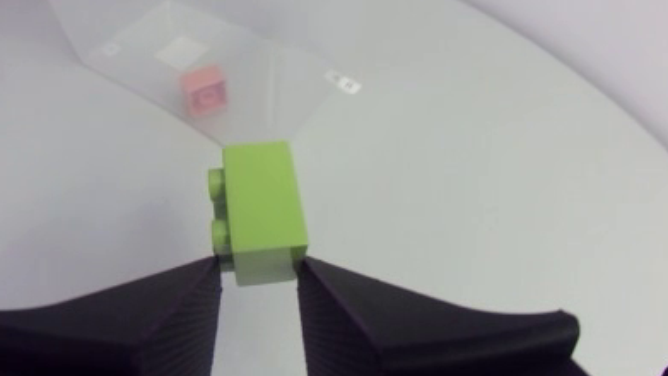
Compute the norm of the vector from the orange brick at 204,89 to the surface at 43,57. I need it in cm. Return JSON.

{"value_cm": 23.8}

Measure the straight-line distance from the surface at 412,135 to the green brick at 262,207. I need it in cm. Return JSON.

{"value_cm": 22.9}

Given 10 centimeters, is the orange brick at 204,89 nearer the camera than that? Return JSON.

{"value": false}

